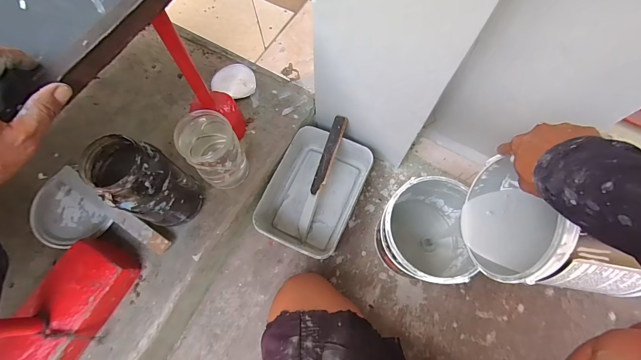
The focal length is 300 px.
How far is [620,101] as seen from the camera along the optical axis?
41.6 centimetres

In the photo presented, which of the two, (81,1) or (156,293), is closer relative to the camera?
(81,1)

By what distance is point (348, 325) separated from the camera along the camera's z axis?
1.583 ft

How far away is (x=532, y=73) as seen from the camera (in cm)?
44.6

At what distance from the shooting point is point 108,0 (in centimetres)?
33.2

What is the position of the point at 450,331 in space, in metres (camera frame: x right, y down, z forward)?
(0.276, 0.322, 0.639)

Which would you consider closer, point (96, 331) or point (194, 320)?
point (96, 331)

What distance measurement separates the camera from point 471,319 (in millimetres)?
644

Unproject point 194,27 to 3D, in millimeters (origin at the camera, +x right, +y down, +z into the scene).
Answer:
(-334, -407, 800)

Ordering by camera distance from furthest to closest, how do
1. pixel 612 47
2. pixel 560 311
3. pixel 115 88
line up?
pixel 115 88 → pixel 560 311 → pixel 612 47

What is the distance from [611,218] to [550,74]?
0.264 meters

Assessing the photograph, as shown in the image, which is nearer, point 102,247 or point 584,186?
point 584,186

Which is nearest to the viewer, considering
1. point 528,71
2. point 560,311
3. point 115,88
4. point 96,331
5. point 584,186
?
point 584,186

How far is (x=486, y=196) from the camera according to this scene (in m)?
0.511

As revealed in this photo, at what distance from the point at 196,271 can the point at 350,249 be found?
33.3 centimetres

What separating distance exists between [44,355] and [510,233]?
77.4 cm

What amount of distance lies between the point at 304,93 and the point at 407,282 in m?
0.496

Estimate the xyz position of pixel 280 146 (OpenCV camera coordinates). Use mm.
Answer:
(-90, -76, 684)

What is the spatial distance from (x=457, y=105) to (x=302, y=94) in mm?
346

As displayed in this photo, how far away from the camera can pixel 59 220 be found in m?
0.631

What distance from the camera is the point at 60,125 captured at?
70.0cm

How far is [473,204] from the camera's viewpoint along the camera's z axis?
508 millimetres

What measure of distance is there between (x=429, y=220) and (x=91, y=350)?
0.727 m
